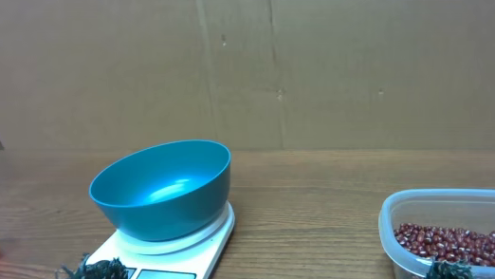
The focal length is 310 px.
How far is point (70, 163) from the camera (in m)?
0.707
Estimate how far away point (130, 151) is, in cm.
74.1
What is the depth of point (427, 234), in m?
0.309
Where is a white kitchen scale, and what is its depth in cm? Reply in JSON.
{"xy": [169, 265], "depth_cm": 33.7}
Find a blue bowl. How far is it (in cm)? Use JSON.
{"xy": [160, 191], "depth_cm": 43.9}
